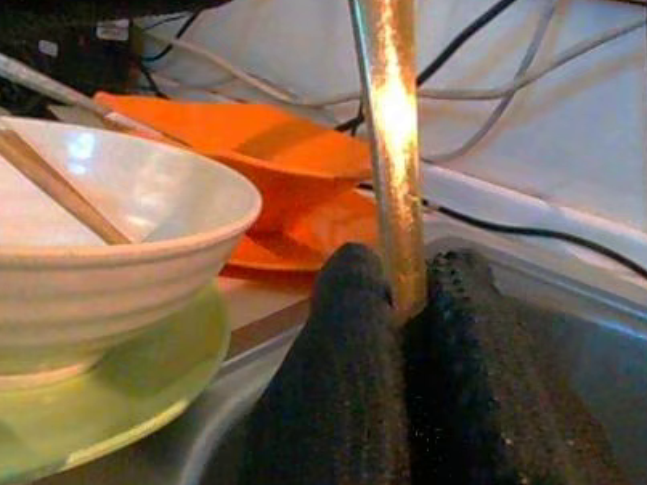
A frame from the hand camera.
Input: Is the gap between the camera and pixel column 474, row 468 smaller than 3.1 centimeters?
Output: No.
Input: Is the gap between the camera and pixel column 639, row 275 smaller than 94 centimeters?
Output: Yes.
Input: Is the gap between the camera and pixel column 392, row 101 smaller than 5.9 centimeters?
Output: No.
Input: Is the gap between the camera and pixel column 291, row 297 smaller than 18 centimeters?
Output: No.
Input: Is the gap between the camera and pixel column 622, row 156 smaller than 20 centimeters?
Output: No.
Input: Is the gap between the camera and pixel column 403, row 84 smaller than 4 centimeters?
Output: No.
